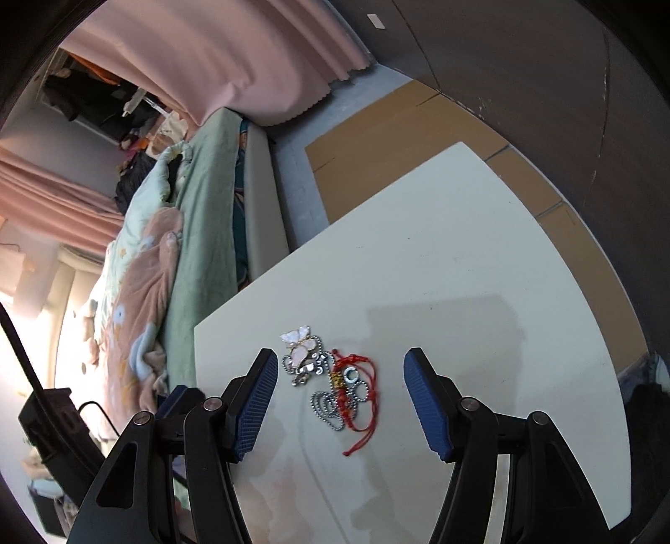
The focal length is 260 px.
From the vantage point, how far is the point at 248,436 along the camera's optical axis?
2.86 inches

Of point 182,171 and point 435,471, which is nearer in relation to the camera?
point 435,471

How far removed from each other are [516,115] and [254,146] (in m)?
1.06

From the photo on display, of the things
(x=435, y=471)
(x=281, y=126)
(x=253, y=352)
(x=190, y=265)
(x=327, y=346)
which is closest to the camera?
(x=435, y=471)

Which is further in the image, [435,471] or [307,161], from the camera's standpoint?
[307,161]

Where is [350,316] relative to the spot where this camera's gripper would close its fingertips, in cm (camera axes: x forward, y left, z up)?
(8.5, -0.9, 1.3)

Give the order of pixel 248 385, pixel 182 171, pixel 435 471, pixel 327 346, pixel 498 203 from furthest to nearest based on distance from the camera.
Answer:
pixel 182 171 → pixel 327 346 → pixel 498 203 → pixel 435 471 → pixel 248 385

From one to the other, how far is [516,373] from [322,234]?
214mm

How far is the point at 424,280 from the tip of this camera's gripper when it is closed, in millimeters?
94

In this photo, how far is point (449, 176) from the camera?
19.3cm

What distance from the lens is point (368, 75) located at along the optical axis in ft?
3.66

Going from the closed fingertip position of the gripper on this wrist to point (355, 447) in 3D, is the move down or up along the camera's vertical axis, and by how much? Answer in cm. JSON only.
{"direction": "down", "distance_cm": 8.9}

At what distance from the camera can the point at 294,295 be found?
0.26m

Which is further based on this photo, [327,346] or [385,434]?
[327,346]

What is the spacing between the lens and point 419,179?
21.0 centimetres

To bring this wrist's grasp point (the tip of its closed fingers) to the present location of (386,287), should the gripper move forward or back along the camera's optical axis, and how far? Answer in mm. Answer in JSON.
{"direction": "forward", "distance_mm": 74}

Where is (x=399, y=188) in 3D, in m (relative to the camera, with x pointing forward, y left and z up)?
(0.221, -0.055, 0.091)

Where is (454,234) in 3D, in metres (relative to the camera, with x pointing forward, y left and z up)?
(0.180, -0.088, 0.041)

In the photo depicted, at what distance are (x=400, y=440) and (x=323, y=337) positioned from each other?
0.11 metres

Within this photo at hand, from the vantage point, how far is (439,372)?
16.0 cm

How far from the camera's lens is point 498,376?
0.14m

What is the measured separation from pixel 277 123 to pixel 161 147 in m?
0.80

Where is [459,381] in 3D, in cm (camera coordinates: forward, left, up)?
(15.0, -8.0, -6.2)

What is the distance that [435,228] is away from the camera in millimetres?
190

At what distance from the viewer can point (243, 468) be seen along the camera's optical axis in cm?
22.8

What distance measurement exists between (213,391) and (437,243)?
31.2 centimetres

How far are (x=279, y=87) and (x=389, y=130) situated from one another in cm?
67.2
